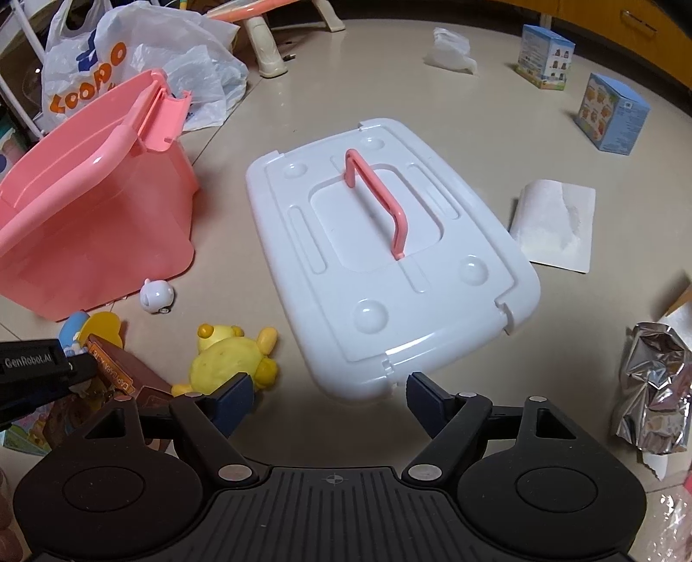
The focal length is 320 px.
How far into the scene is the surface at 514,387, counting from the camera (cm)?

Approx. 20.0 centimeters

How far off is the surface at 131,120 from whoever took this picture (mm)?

Approx. 175 millimeters

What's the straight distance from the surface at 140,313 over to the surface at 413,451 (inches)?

Approx. 10.6 inches

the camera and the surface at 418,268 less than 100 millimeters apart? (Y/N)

N

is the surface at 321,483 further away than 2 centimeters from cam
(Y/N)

Y

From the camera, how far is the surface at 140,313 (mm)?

Approx. 278 millimeters

